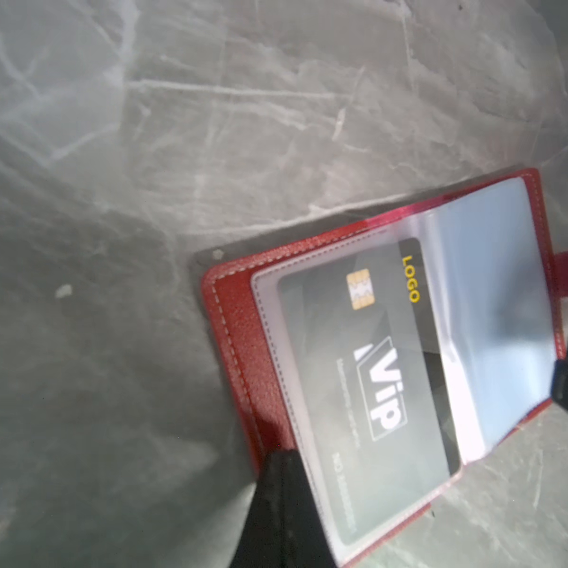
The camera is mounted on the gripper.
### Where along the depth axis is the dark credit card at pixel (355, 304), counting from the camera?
It's 11 cm away.

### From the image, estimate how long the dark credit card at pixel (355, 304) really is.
9 cm or so.

